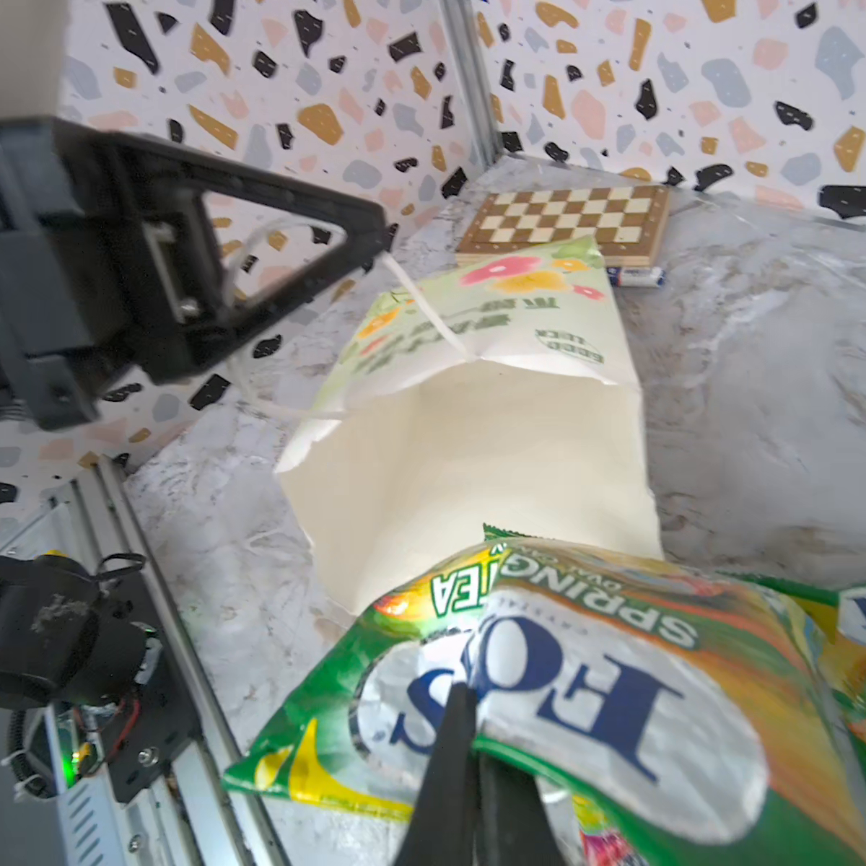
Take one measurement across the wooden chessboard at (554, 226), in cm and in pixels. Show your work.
Actual size ≈ 23.9 cm
Endpoints: (470, 226), (664, 226)
Size in pixels = 664 - 470 = 194 px
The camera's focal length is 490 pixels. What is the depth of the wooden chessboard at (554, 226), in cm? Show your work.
Distance = focal length · actual size / size in pixels = 490 · 23.9 / 194 = 60.4 cm
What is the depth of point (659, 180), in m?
0.654
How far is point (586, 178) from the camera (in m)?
0.676
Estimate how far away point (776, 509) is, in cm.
35.8
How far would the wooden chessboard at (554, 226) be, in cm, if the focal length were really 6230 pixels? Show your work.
Distance = focal length · actual size / size in pixels = 6230 · 23.9 / 194 = 767.5 cm
